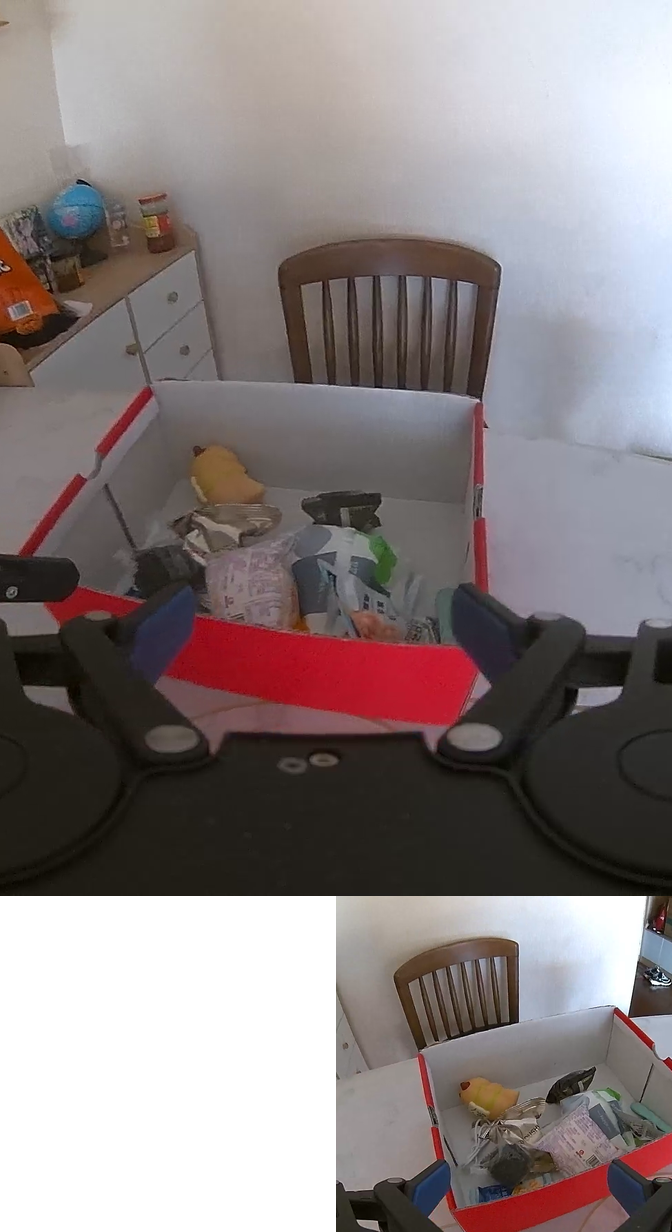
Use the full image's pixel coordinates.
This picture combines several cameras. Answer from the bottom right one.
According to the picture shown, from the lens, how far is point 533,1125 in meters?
0.317

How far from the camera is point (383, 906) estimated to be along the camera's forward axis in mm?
812

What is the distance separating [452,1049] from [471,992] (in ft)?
2.491

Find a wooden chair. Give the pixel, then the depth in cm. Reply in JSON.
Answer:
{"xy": [456, 953], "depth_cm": 93.6}

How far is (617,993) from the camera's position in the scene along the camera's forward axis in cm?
128.6

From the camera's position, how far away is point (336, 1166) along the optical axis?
1.123 feet

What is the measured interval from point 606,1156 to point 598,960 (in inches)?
43.01

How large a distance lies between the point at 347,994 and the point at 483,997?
52.9 centimetres

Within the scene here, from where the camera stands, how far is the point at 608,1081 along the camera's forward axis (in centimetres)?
42.0

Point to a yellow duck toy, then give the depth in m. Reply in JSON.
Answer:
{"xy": [490, 1094], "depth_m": 0.355}

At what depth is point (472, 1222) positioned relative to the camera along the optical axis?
0.206m

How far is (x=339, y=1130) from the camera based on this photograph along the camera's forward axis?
39.2 cm

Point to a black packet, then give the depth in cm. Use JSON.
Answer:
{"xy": [571, 1083], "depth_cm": 35.0}

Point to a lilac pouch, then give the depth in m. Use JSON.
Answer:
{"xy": [579, 1139], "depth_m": 0.269}

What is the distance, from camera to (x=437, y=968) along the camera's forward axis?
93.3cm

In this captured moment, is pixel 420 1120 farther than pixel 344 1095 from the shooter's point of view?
No

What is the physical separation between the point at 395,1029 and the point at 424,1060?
2.828 feet

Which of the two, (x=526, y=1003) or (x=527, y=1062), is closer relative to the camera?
(x=527, y=1062)

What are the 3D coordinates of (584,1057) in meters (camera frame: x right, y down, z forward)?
(0.121, -0.011, 0.428)

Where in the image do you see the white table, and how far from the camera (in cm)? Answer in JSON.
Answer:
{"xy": [339, 1123], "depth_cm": 40.3}

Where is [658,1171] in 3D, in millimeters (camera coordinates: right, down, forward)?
(189, 129, 299)

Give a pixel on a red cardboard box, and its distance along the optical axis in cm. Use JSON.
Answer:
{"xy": [571, 1204], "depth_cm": 25.5}
